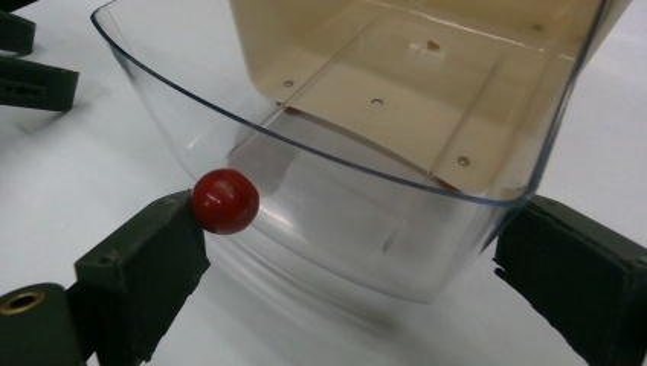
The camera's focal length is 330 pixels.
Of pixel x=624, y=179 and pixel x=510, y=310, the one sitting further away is pixel x=624, y=179.
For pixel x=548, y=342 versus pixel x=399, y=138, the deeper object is pixel x=399, y=138.
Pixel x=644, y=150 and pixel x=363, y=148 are 14 cm apart.
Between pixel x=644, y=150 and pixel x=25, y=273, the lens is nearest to pixel x=25, y=273.
